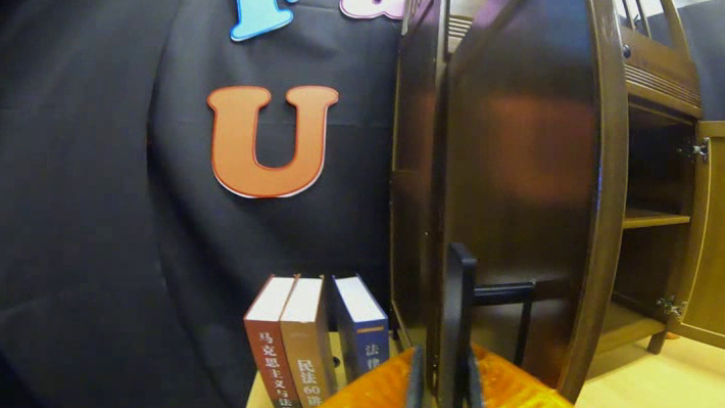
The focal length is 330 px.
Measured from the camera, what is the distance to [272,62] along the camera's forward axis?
73.6cm

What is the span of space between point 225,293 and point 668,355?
1079 millimetres

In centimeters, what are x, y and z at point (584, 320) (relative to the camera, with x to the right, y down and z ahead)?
(8.0, 5.1, 9.4)

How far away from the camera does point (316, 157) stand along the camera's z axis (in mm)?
765

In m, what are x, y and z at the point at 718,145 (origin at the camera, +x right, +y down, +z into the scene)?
(0.629, -0.131, 0.313)

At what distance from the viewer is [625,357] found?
1.503 ft

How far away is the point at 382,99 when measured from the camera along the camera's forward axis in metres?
0.773

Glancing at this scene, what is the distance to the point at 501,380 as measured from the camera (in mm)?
93

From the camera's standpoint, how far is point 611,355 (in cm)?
48.3

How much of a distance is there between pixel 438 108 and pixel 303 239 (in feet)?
1.788

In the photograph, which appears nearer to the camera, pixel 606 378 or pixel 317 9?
pixel 606 378

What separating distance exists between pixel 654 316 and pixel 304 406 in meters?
0.711

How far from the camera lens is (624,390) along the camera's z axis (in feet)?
1.165

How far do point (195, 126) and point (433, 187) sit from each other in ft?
2.130

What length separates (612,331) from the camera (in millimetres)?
460

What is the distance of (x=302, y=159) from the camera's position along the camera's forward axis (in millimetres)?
762

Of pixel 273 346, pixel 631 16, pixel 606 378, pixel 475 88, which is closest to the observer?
pixel 475 88

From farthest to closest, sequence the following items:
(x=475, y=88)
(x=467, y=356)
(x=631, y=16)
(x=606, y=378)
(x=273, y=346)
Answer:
1. (x=631, y=16)
2. (x=606, y=378)
3. (x=273, y=346)
4. (x=475, y=88)
5. (x=467, y=356)

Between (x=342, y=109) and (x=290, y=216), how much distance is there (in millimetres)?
311

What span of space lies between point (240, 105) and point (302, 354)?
647 millimetres

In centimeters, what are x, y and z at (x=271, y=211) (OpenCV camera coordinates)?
(-22.1, 1.9, 76.3)

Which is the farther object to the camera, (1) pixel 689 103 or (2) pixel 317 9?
(2) pixel 317 9
